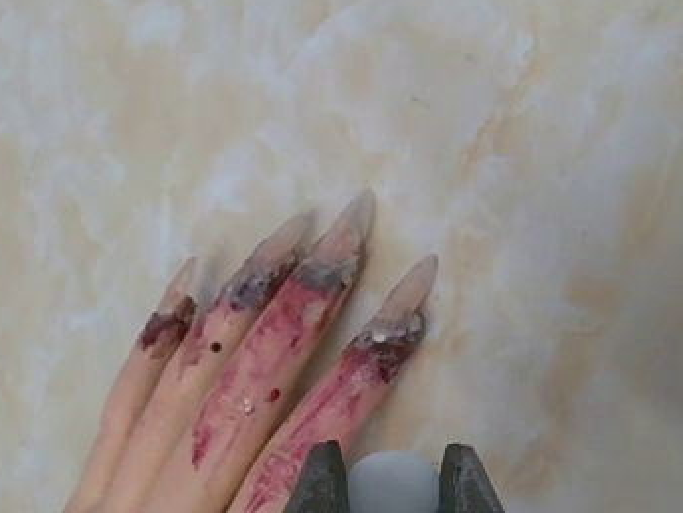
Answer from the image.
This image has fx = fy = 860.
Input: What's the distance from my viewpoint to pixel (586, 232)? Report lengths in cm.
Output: 17.1 cm
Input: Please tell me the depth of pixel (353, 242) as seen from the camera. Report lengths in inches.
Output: 8.0 in
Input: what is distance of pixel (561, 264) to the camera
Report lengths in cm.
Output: 17.4 cm
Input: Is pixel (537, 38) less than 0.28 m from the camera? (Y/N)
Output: Y
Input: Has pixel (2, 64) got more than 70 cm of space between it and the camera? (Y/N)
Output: N
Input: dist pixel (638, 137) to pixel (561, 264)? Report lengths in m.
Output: 0.029 m
